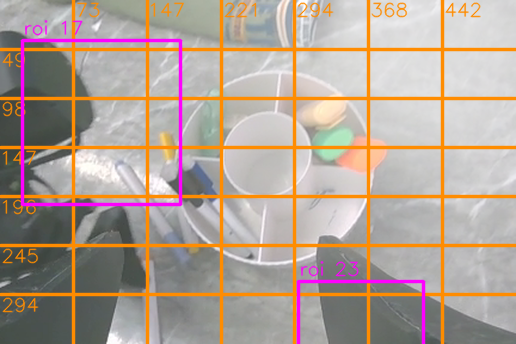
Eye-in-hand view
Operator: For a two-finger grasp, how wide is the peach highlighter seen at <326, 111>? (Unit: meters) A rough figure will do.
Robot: 0.02
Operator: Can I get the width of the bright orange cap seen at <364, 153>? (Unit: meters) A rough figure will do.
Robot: 0.02
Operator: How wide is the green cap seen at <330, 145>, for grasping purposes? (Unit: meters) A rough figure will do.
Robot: 0.03
